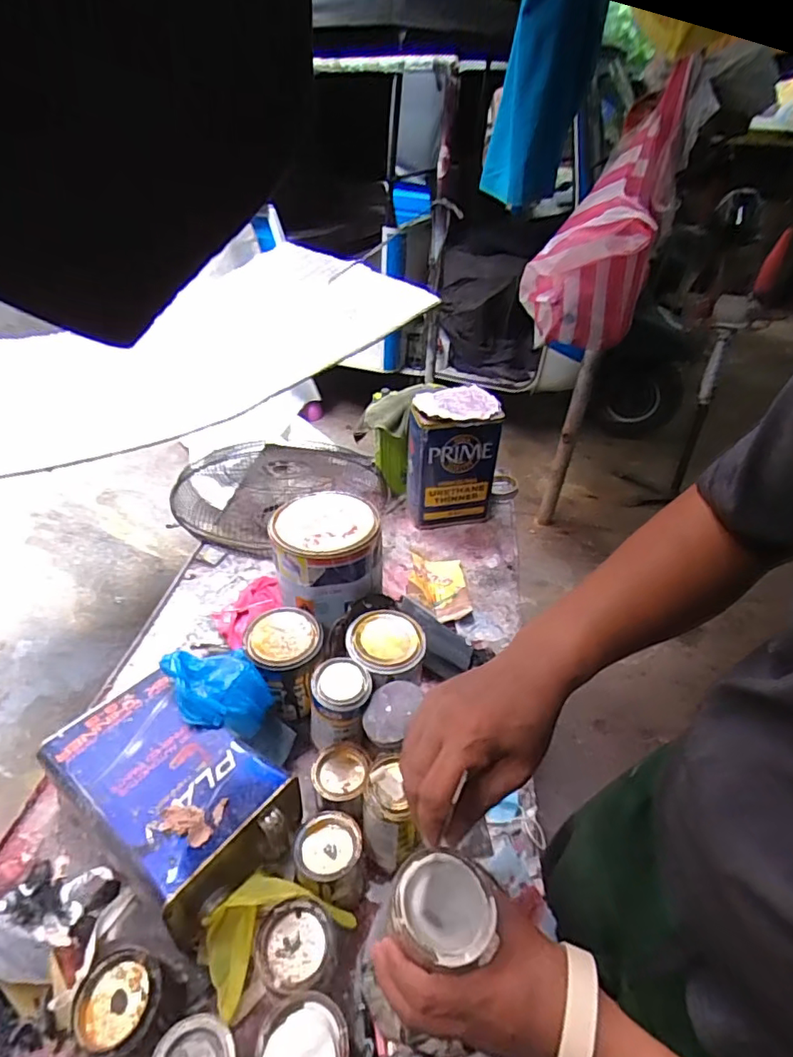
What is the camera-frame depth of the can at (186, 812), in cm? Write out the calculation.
Edges: (41, 745), (193, 946)
Real span across the line of sight: about 28.3 cm
Apparent span = sqrt((193 - 41)^2 + (946 - 745)^2) = 252 px
Focal length: about 540 px
Depth = focal length * real span / apparent span = 540 * 28.3 / 252 = 60.6 cm
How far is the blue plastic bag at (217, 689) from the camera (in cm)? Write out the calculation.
Edges: (173, 694), (272, 694)
Real span across the line of sight: about 11.7 cm
Apparent span = 272 - 173 = 99 px
Depth = focal length * real span / apparent span = 540 * 11.7 / 99 = 63.8 cm
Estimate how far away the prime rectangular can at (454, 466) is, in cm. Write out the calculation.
Edges: (457, 386), (452, 524)
Real span across the line of sight: about 28.0 cm
Apparent span = sqrt((457 - 452)^2 + (524 - 386)^2) = 138 px
Depth = focal length * real span / apparent span = 540 * 28.0 / 138 = 109.6 cm
